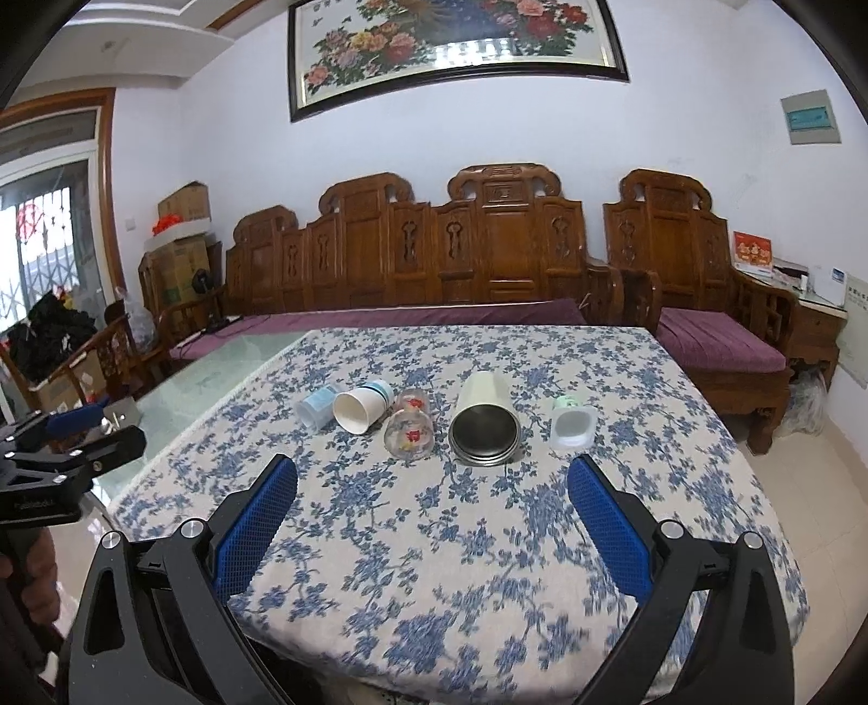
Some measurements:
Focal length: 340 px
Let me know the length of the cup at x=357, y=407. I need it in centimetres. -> Approx. 10.1 centimetres.
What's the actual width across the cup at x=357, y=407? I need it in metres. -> Approx. 0.060 metres.
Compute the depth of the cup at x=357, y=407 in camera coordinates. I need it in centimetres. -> Approx. 49.1 centimetres.
